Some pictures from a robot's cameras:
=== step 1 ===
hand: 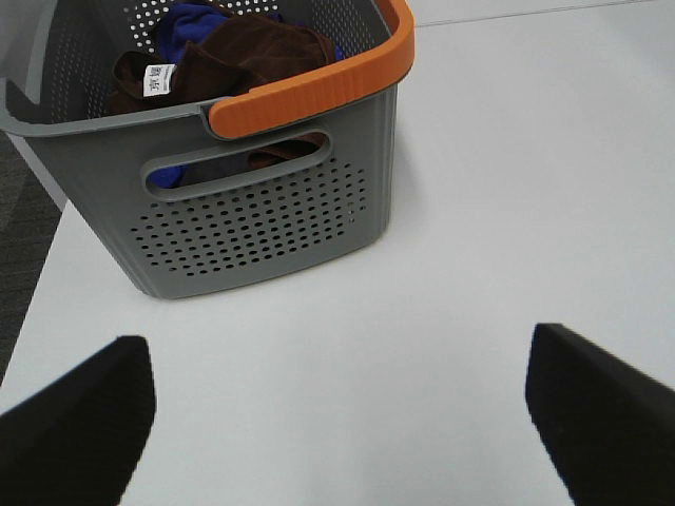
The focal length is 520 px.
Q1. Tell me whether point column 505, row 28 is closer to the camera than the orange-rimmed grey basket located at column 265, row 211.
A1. no

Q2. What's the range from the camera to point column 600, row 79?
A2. approx. 59.3 centimetres

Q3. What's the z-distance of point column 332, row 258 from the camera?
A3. approx. 45.4 centimetres

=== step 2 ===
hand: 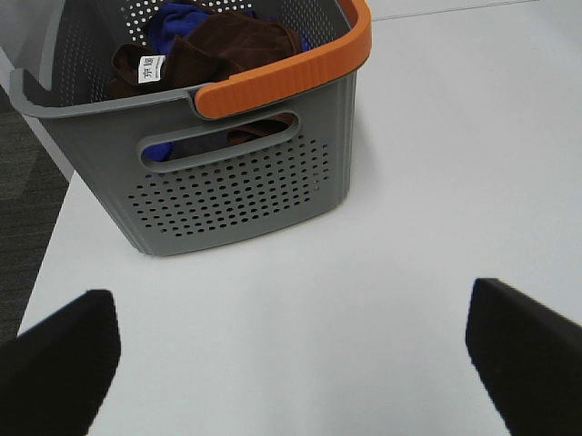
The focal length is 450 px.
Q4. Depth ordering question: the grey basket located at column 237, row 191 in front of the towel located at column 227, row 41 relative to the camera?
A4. yes

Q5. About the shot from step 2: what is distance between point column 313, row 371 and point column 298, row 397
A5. approx. 2.2 centimetres

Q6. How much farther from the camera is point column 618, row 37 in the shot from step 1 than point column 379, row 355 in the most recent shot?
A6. 28.8 centimetres

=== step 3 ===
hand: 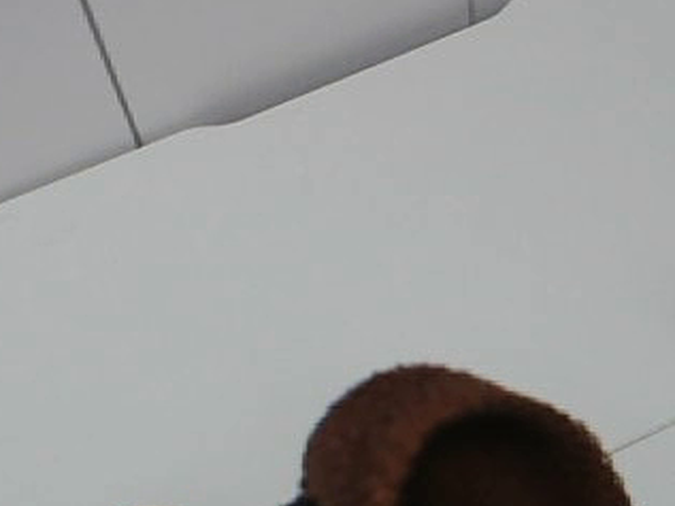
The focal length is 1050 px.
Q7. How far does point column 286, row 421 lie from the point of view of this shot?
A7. approx. 81.5 centimetres

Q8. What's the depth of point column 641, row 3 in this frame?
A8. approx. 116.4 centimetres

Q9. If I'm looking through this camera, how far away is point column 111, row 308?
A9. approx. 95.9 centimetres

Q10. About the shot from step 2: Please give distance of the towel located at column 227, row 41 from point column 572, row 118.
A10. approx. 42.1 centimetres

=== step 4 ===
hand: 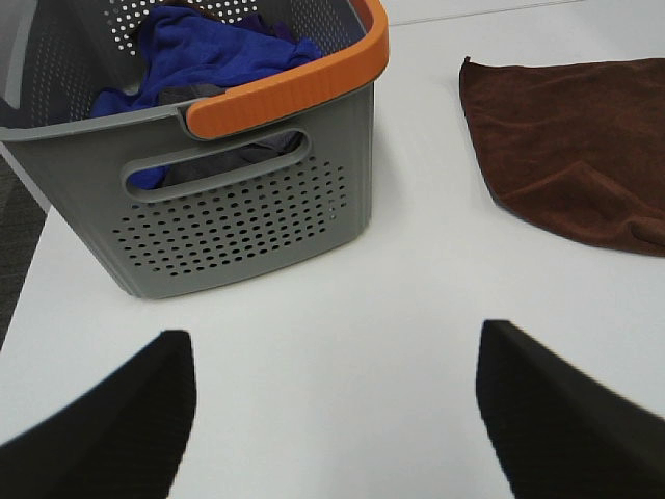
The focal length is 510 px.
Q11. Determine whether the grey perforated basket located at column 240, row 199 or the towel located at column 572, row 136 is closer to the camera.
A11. the grey perforated basket

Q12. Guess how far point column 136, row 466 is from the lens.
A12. approx. 8.9 centimetres

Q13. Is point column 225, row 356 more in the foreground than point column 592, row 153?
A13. yes

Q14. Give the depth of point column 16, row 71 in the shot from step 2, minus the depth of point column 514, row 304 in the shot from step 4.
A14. -7.8 centimetres

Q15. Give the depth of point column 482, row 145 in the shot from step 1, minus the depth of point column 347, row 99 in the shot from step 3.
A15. -60.8 centimetres

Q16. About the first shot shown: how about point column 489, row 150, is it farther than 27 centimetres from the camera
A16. yes

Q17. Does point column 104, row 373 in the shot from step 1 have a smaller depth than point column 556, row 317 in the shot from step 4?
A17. yes

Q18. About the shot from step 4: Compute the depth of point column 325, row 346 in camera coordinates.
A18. approx. 39.5 centimetres

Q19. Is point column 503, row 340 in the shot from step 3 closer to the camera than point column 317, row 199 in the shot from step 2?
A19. no

